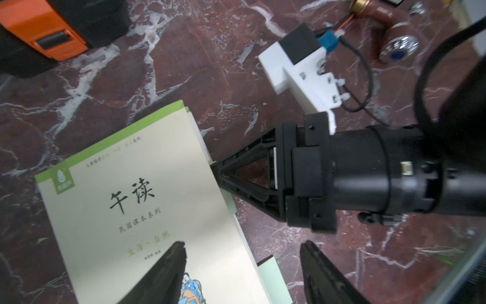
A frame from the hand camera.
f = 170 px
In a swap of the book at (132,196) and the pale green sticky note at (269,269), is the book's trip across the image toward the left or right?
Right.
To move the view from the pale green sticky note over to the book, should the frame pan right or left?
Left.
